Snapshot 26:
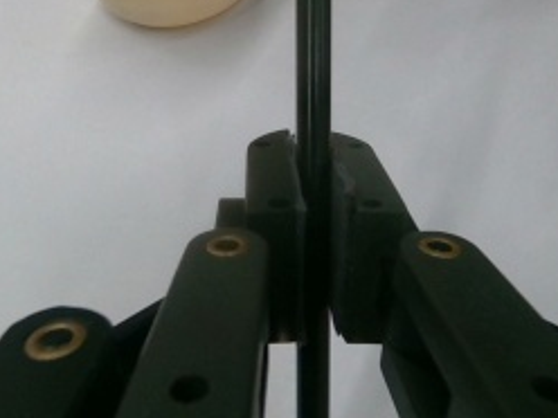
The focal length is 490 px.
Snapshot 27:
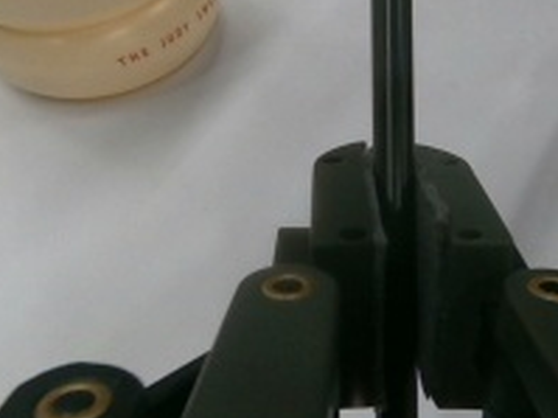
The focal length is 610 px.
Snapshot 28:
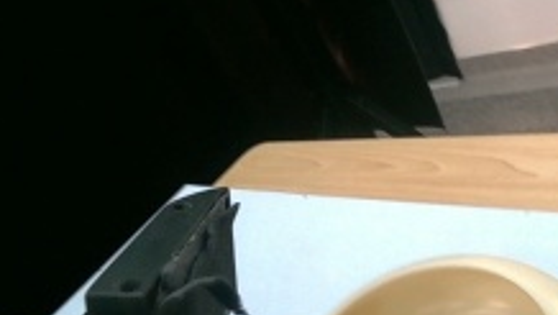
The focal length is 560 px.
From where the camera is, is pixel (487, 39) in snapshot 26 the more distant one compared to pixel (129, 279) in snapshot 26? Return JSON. {"result": true}
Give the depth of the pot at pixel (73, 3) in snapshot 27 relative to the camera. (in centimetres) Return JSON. {"result_cm": 21}
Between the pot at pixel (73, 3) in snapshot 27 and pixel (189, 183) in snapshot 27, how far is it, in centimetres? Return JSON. {"result_cm": 7}
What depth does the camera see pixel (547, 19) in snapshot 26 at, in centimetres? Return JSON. {"result_cm": 25}
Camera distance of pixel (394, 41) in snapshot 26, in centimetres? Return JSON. {"result_cm": 25}
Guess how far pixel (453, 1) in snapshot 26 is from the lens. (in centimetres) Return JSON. {"result_cm": 26}
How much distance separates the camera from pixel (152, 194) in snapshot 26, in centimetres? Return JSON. {"result_cm": 22}
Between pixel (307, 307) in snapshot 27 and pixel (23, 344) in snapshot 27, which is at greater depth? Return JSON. {"result": "pixel (23, 344) in snapshot 27"}
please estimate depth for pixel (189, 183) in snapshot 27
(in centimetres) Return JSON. {"result_cm": 23}
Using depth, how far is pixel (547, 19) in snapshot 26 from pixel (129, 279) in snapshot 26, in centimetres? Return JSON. {"result_cm": 24}
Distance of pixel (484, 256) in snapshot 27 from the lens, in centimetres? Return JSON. {"result_cm": 8}
